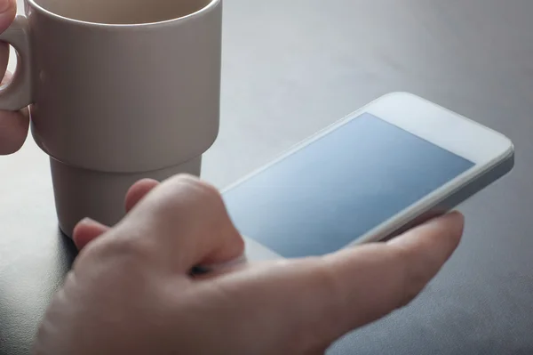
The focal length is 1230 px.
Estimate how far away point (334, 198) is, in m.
0.428
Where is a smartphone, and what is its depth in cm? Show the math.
Pixel: (366, 178)
Edge pixels: (235, 223), (502, 135)
Size in pixels = √((502 - 235)² + (223 - 135)²) = 281 px
Actual size ≈ 9.9 cm
Distance = focal length × actual size / size in pixels = 1230 × 9.9 / 281 = 43.3 cm
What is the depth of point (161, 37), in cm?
41.2
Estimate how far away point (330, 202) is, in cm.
42.6
